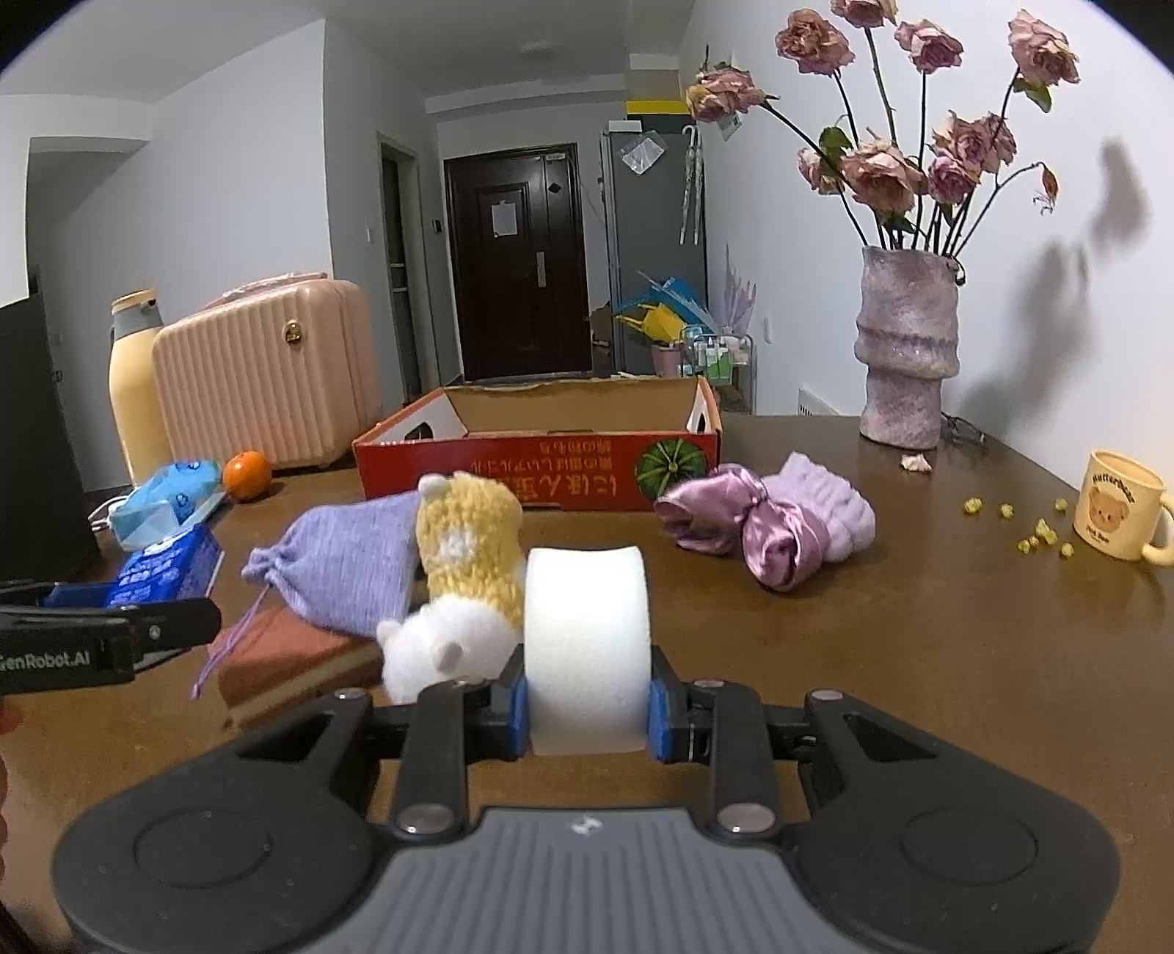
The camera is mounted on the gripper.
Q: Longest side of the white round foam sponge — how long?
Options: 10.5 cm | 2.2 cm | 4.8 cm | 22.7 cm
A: 4.8 cm
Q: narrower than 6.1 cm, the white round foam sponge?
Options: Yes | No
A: Yes
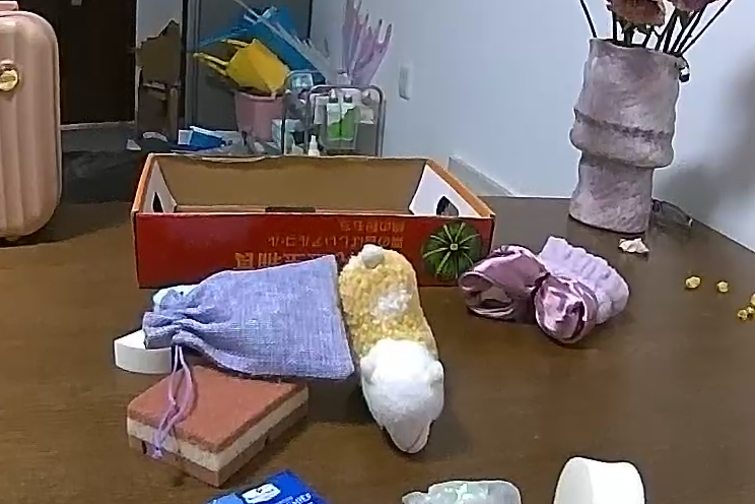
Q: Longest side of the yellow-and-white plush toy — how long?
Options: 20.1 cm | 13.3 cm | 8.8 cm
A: 13.3 cm
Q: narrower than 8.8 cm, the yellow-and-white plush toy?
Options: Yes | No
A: Yes
